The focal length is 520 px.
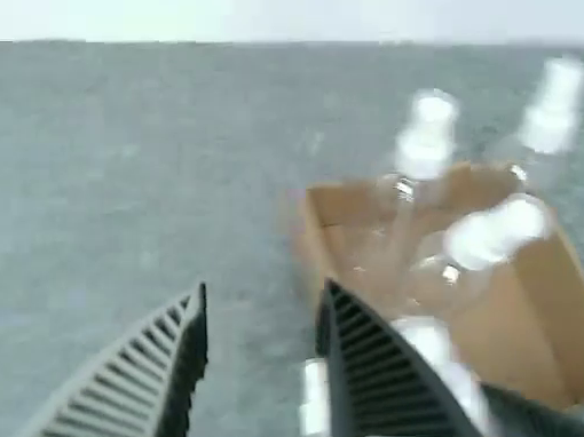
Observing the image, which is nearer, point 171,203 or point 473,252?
point 473,252

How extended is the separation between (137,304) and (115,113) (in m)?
0.180

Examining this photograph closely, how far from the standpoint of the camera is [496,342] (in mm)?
342

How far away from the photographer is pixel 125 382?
93 mm

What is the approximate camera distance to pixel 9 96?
0.426 meters

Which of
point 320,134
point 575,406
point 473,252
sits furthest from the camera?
point 320,134

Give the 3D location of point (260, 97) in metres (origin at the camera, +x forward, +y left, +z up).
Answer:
(0.456, 0.028, 0.106)

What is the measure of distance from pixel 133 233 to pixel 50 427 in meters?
0.290

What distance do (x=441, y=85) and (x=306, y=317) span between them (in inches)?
10.89

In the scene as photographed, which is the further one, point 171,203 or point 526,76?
point 526,76

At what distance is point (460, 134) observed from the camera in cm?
45.8

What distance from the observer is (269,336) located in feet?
1.069

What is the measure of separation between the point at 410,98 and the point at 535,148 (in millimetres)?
204

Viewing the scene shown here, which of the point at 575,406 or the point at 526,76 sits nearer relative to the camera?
the point at 575,406

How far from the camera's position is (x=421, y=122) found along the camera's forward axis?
24.6 cm

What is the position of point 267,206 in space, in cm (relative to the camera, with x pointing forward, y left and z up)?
(38.7, 1.9, 0.9)

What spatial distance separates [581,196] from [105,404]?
43.2 centimetres

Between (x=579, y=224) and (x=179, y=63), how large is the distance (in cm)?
35.9

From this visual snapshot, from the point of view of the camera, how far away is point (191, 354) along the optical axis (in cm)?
11.0

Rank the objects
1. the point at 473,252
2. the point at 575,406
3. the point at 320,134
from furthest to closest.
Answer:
1. the point at 320,134
2. the point at 575,406
3. the point at 473,252

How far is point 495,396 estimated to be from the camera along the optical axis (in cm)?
18.4

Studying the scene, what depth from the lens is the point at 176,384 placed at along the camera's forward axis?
0.316ft

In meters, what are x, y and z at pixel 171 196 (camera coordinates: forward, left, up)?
(0.383, 0.090, 0.017)
